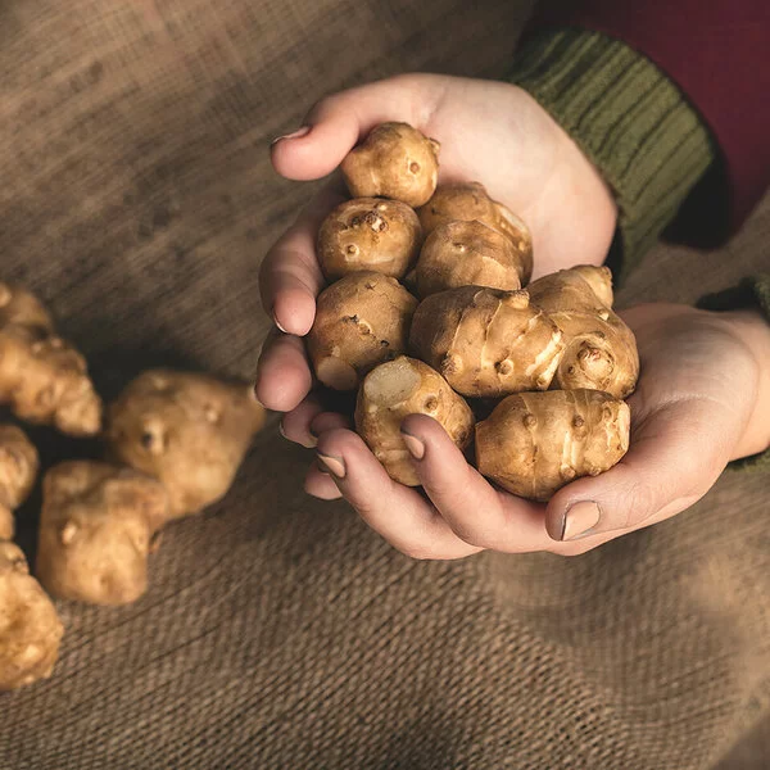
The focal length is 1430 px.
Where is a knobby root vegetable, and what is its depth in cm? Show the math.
Position in the image: (184, 434)
Endpoints: (108, 415), (248, 448)
Size in the image = √((248 − 108)² + (448 − 415)²) = 144 px
Actual size ≈ 6.0 cm
Distance from the camera = focal length × actual size ÷ size in the image = 1430 × 6.0 ÷ 144 = 59.6 cm
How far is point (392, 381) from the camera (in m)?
0.435
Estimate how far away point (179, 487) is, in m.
0.590
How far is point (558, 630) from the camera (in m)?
0.591
